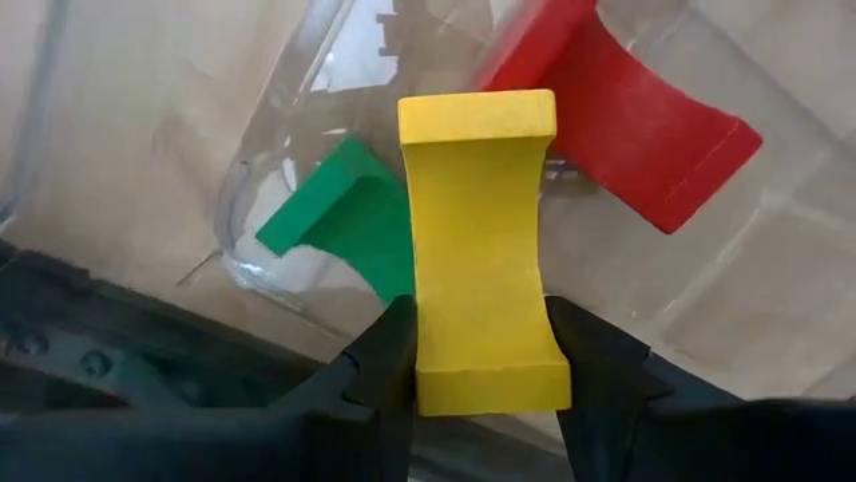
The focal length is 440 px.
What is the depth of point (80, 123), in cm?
13.2
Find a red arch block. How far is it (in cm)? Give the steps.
Location: (629, 127)
Edge pixels: (522, 34), (714, 192)
Apparent size = sqrt((714 - 522)**2 + (192 - 34)**2) = 249 px
Actual size ~ 6.0 cm
Distance from the camera = focal length * actual size / apparent size = 440 * 6.0 / 249 = 10.6 cm
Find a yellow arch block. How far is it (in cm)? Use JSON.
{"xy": [483, 252], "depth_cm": 9.0}
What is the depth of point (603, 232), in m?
0.149
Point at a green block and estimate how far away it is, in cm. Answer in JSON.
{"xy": [340, 220], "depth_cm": 13.0}
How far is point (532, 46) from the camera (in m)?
0.097
